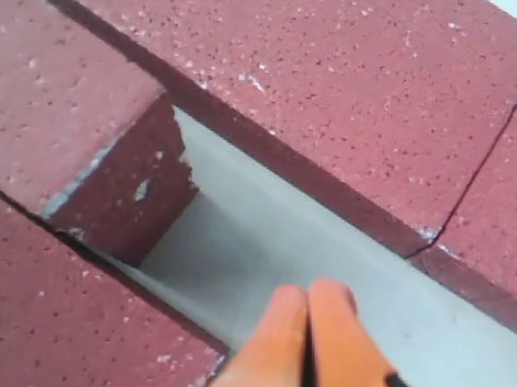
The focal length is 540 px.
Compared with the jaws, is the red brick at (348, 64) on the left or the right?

My answer: right.

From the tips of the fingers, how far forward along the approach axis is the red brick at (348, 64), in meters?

I'd say 0.142 meters.

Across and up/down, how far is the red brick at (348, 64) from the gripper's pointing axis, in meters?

Shift 0.018 meters right and 0.037 meters up.

